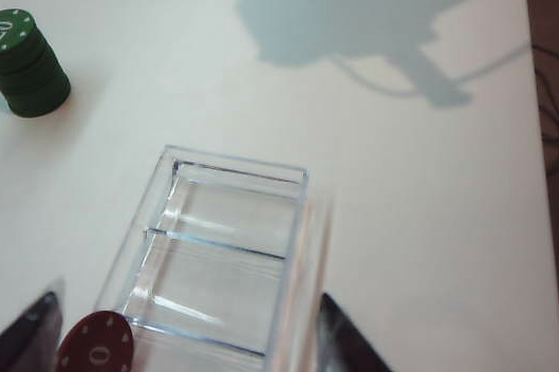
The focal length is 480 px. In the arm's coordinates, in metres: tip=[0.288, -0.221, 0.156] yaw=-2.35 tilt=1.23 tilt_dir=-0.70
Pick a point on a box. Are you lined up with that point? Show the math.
Box: pixel (234, 235)
Spot straight below the gripper: below the picture
Error right in the picture ≈ -0.016 m
Error up in the picture ≈ 0.080 m
Picture right, in the arm's axes = (cos(yaw), sin(yaw)) = (cos(-2.35), sin(-2.35)) = (-0.703, -0.711)
Picture up, in the arm's axes = (-sin(yaw), cos(yaw)) = (0.711, -0.703)
Move = error right × picture right + error up × picture up = -0.016 × (-0.703, -0.711) + 0.080 × (0.711, -0.703) = (0.068, -0.045) m
Target = tip + move = (0.288, -0.221) + (0.068, -0.045) = (0.356, -0.266) m
Distance to move = √(0.068² + (-0.045)²) = 0.082 m
Lined up (within 0.02 m)? 0.082 ≥ 0.02, so no
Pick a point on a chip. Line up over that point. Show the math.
Chip: pixel (96, 345)
Spot straight below the gripper: below the picture
Error right in the picture ≈ -0.063 m
Error up in the picture ≈ 0.023 m
Picture right, in the arm's axes = (cos(yaw), sin(yaw)) = (cos(-2.35), sin(-2.35)) = (-0.703, -0.711)
Picture up, in the arm's axes = (-sin(yaw), cos(yaw)) = (0.711, -0.703)
Move = error right × picture right + error up × picture up = -0.063 × (-0.703, -0.711) + 0.023 × (0.711, -0.703) = (0.061, 0.029) m
Target = tip + move = (0.288, -0.221) + (0.061, 0.029) = (0.349, -0.192) m
Distance to move = √(0.061² + 0.029²) = 0.068 m
Lined up before the move (within 0.02 m)? 0.068 ≥ 0.02, so no
